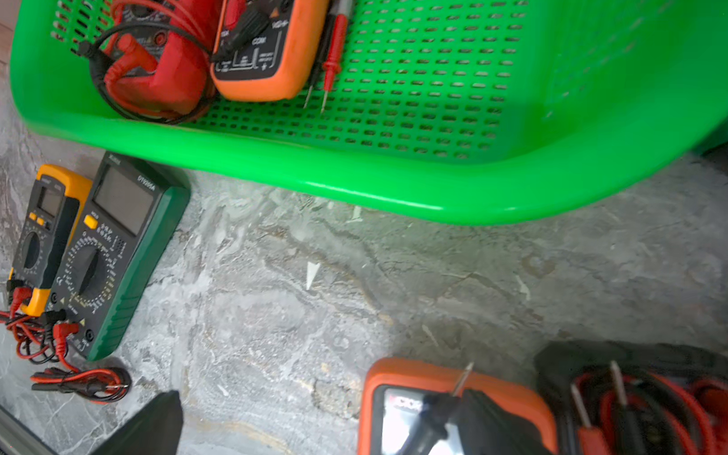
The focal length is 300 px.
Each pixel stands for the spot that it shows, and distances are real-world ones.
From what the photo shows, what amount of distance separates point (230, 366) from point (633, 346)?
0.768ft

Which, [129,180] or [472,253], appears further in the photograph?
[129,180]

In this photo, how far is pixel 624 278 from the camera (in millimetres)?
164

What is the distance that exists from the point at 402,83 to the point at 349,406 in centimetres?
20.0

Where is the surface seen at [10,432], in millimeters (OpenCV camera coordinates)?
(-389, 212, 272)

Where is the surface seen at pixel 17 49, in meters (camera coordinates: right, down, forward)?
(-0.245, -0.118, 0.183)

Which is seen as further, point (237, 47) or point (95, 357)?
point (95, 357)

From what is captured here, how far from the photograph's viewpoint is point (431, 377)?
0.461 feet

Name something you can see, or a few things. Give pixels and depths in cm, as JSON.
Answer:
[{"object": "orange-cased multimeter", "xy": [379, 378], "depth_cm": 14.6}]

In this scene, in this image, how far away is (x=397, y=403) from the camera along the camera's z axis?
142mm

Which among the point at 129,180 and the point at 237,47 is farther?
the point at 129,180

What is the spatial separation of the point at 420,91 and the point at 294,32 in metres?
0.084

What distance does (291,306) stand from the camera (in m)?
0.209

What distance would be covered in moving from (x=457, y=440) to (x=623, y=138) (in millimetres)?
118

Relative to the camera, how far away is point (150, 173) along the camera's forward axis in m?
0.230

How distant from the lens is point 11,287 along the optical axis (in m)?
0.249

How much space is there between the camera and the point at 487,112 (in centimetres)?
18.8

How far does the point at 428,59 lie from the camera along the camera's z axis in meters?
0.202
